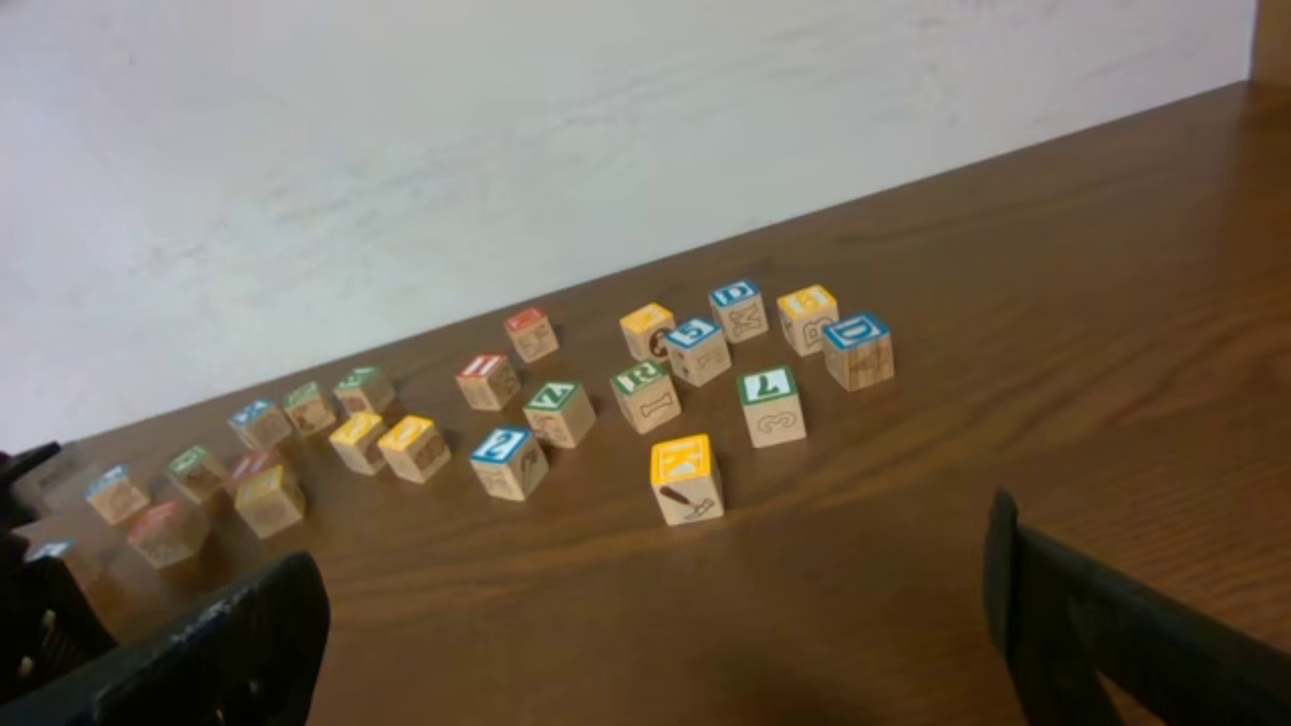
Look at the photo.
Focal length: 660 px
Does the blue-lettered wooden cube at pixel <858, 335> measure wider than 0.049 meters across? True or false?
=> False.
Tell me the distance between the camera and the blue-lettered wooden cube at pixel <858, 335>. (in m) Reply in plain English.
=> The blue-lettered wooden cube at pixel <858, 335> has a depth from the camera of 0.371 meters.
